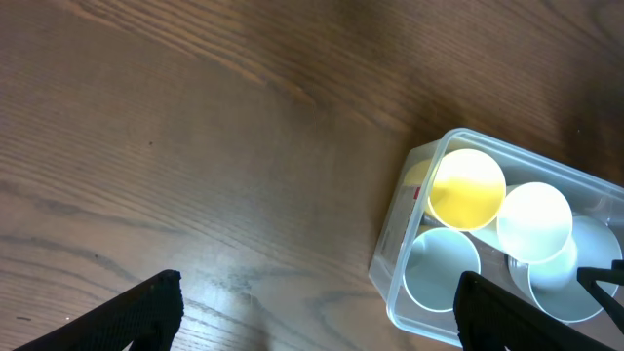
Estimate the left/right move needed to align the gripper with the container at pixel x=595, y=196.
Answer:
29.4cm right
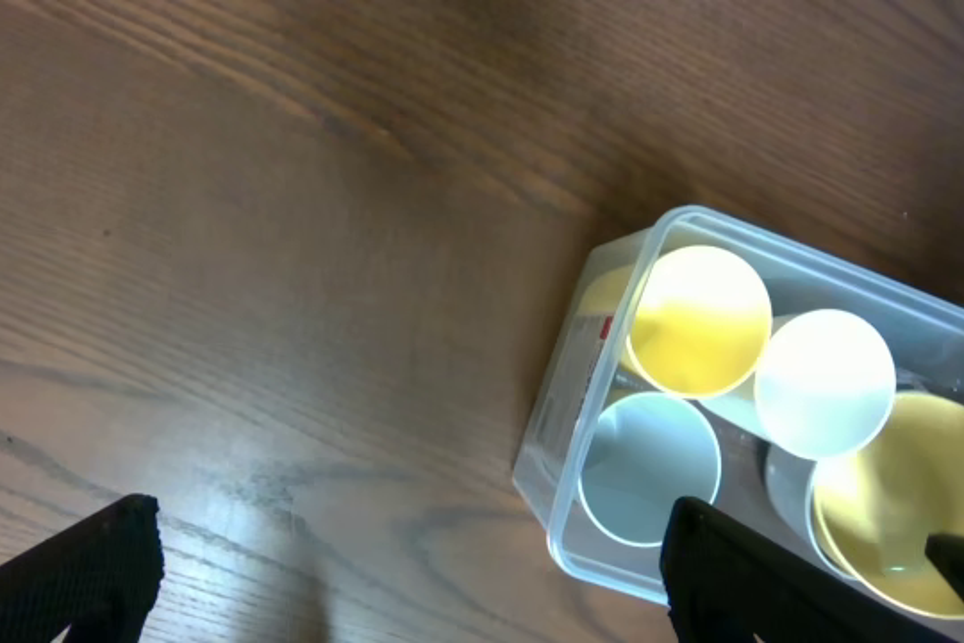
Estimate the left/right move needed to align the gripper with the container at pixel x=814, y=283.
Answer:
21.3cm right
